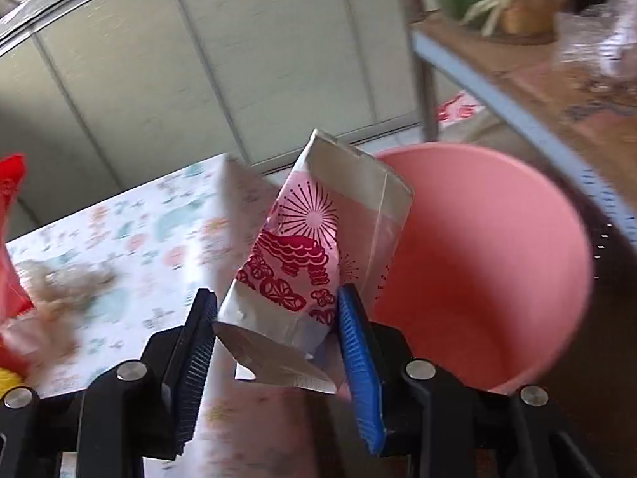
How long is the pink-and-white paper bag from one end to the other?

A ruler laid along the pink-and-white paper bag would read about 89 millimetres.

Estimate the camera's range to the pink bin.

The depth at the pink bin is 352 millimetres.

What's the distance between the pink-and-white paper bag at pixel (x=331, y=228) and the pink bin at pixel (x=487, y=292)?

The straight-line distance between the pink-and-white paper bag at pixel (x=331, y=228) and the pink bin at pixel (x=487, y=292) is 310 millimetres.

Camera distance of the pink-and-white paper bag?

Judging by eye, the pink-and-white paper bag is 129 millimetres from the camera.

